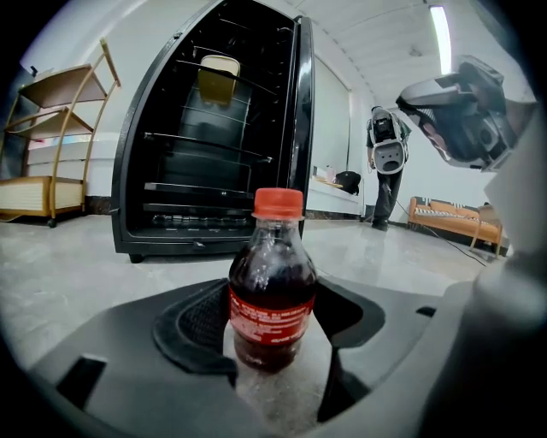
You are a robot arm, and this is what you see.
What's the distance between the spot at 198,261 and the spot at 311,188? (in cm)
114.4
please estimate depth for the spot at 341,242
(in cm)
54.2
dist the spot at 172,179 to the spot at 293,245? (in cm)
43.1
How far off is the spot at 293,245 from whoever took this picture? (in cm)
10.3
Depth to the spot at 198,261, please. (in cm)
24.2
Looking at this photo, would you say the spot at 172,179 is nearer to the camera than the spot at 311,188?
Yes
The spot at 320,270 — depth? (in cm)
27.0
